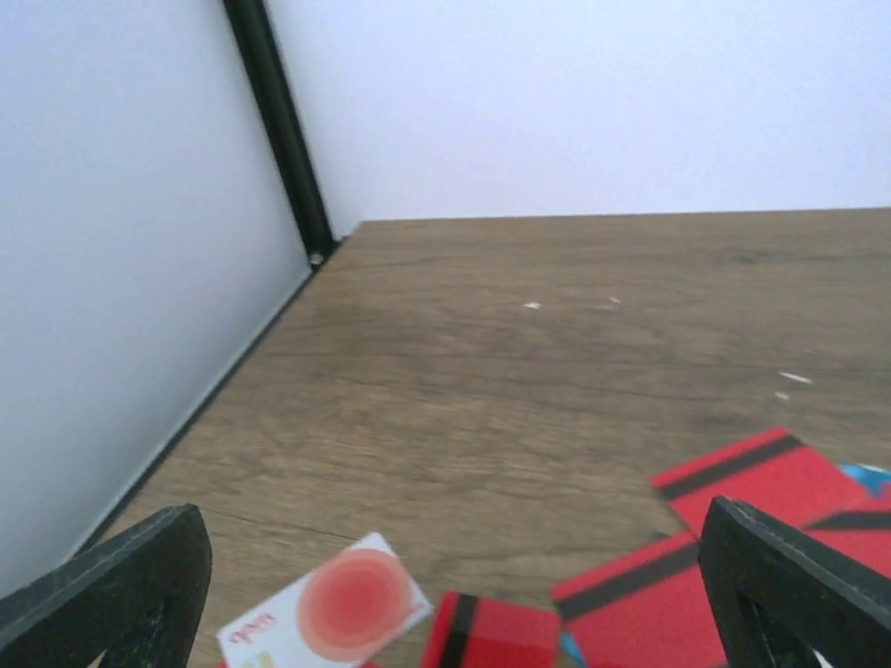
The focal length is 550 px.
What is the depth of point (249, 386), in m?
0.403
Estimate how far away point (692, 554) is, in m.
0.248
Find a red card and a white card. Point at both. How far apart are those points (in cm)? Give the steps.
Red card: at (478, 632), depth ≈ 23.6 cm
White card: at (329, 619), depth ≈ 25.0 cm
Offset in the image plane ≈ 6.8 cm
Depth offset = 25.0 - 23.6 = 1.4 cm
Distance = sqrt(offset in the image plane^2 + depth offset^2) = sqrt(6.8^2 + 1.4^2) = 6.9 cm
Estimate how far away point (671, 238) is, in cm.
48.8
